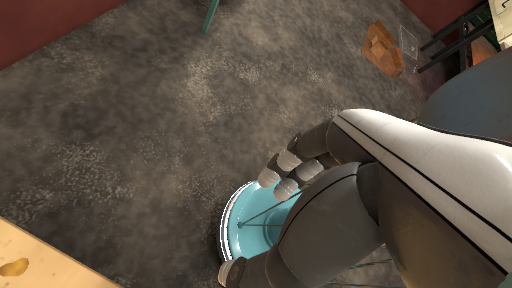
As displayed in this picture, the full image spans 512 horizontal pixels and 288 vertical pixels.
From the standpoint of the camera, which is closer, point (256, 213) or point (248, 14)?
point (256, 213)

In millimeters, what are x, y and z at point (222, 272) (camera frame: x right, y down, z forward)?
(-19, 71, 138)

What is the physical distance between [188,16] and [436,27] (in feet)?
11.817

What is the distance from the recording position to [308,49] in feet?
6.744

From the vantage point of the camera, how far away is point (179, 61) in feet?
4.734

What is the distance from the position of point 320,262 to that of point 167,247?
3.710 feet

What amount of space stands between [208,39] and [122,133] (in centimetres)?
82.9

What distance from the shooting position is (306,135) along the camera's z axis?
15.8 cm

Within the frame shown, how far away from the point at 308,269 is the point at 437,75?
12.487ft

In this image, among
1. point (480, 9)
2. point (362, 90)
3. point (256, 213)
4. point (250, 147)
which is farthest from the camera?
point (480, 9)

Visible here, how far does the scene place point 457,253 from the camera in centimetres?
4.9

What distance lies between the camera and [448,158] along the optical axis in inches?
2.40

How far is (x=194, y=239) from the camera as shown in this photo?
112.4 cm

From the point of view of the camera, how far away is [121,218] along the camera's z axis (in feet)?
3.374

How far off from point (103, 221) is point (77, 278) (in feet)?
2.740

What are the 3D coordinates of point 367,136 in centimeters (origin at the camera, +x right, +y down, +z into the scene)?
(4.2, -0.3, 9.3)

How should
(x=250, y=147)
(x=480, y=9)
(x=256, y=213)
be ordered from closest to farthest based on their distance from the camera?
(x=256, y=213)
(x=250, y=147)
(x=480, y=9)

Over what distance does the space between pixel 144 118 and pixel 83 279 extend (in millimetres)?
1042

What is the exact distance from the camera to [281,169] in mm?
185

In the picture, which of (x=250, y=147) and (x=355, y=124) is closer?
(x=355, y=124)

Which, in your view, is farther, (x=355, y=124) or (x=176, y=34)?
(x=176, y=34)

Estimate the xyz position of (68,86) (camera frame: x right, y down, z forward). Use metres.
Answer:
(-0.843, -0.259, 1.125)

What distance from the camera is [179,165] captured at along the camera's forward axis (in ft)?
3.996
